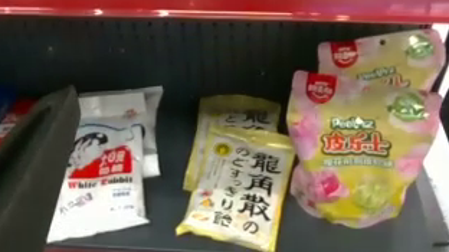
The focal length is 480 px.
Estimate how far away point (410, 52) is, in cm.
61.8
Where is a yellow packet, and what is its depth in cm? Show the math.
Position in the image: (241, 192)
Edge pixels: (199, 177), (283, 196)
Apparent size = √((283 − 199)² + (196 − 177)²) = 86 px
Real size ≈ 12.0 cm
Depth = focal length × real size / apparent size = 480 × 12.0 / 86 = 67.0 cm
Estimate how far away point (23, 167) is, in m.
0.095
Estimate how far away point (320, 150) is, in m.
0.595
